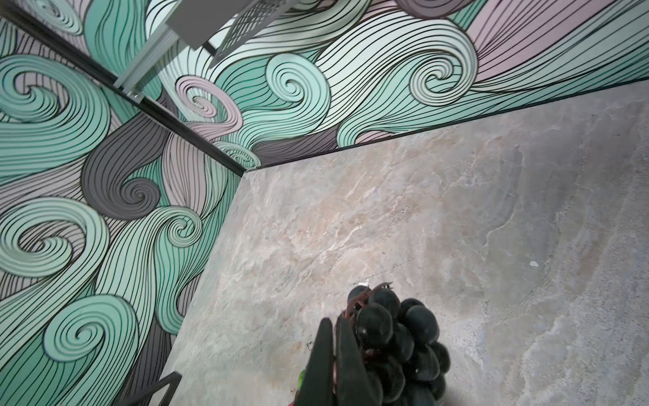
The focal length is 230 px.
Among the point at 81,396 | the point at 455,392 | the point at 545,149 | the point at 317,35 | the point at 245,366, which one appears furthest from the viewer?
the point at 81,396

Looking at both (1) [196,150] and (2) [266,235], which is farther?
(1) [196,150]

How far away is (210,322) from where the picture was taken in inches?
23.37

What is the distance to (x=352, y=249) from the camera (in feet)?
1.495

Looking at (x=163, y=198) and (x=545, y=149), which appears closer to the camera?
(x=545, y=149)

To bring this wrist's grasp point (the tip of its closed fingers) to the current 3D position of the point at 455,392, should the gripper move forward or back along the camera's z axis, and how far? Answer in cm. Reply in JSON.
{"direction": "forward", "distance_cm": 19.1}

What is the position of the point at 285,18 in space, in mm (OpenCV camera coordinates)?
(-84, -293, 393)

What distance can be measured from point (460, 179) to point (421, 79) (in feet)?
0.619

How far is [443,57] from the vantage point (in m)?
0.385

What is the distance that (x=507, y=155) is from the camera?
37.4 cm

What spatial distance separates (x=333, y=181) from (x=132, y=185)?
1.839ft

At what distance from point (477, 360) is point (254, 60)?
610mm

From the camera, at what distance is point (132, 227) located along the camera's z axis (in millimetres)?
625

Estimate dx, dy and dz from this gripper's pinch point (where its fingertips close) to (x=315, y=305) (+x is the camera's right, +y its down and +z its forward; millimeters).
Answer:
(-35, 143, 353)

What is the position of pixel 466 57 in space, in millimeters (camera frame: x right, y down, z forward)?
(219, -221, 376)

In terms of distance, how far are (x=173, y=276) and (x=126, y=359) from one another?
0.673 ft

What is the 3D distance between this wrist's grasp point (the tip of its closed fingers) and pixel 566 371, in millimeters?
318

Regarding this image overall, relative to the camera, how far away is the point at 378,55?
41.1cm

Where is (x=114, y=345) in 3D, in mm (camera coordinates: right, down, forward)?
(-563, 350, 583)

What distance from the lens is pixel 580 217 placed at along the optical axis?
29.2 centimetres

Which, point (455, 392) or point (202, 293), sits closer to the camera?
point (455, 392)

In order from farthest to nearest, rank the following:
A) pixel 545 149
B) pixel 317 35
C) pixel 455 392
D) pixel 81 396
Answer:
pixel 81 396 → pixel 317 35 → pixel 545 149 → pixel 455 392

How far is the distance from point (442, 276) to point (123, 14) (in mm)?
743

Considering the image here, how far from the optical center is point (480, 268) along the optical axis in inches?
12.87

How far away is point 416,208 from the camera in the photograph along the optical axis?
1.375 ft

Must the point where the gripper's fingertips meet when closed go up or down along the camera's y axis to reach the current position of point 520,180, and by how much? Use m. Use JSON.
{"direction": "up", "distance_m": 0.078}

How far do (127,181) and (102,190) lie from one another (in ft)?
0.179
